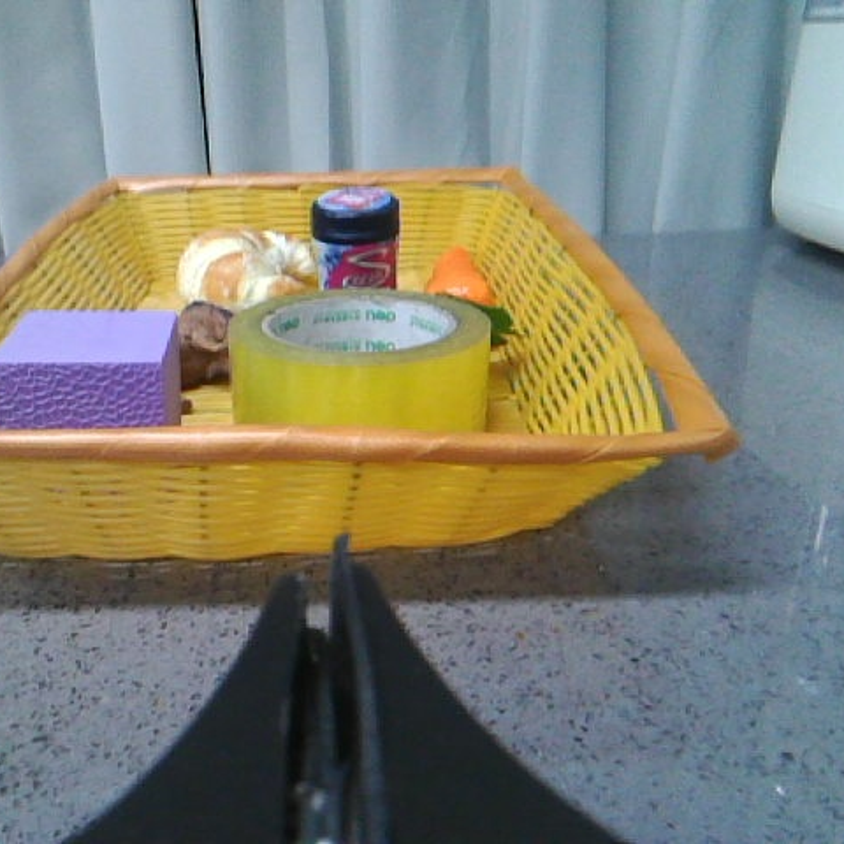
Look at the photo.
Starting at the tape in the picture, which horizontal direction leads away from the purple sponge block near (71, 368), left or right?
Right

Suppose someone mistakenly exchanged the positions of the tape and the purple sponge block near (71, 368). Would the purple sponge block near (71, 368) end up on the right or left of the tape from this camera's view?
Right

